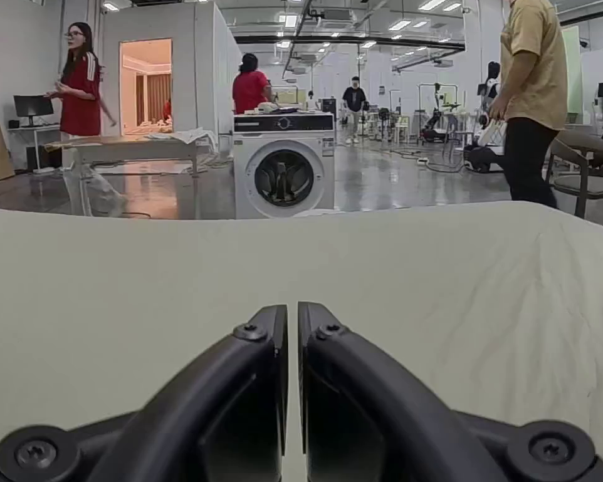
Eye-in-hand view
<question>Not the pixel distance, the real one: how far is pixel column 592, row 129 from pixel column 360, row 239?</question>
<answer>About 480.4 cm</answer>
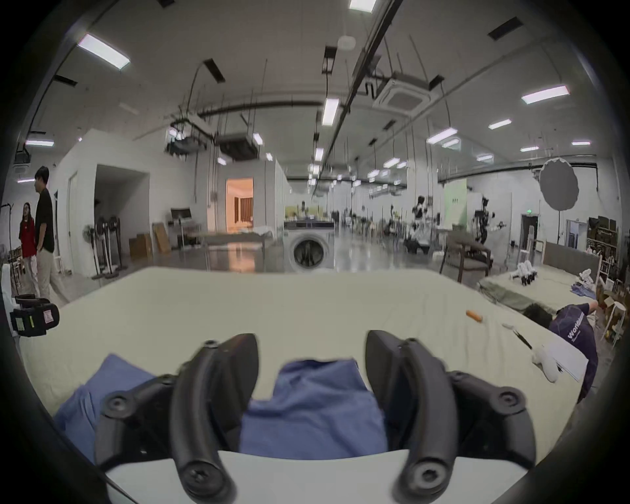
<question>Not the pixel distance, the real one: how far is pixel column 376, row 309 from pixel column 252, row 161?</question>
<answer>About 728.2 cm</answer>
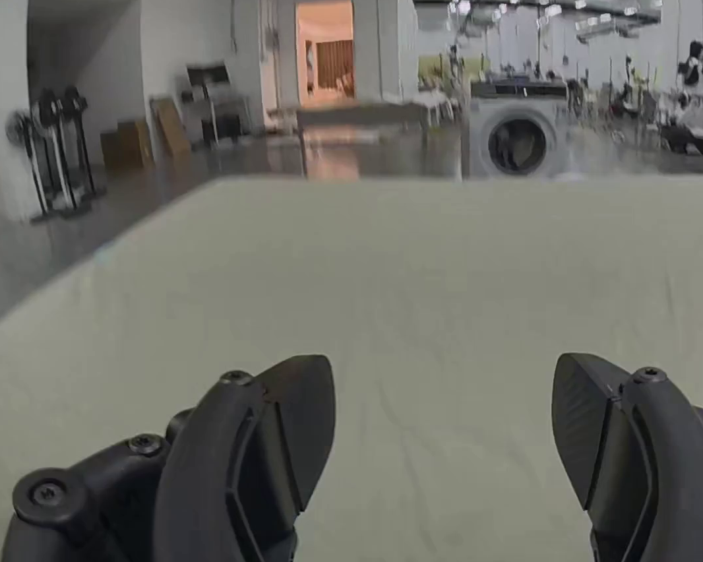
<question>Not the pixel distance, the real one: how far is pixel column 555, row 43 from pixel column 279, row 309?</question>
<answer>About 849.2 cm</answer>
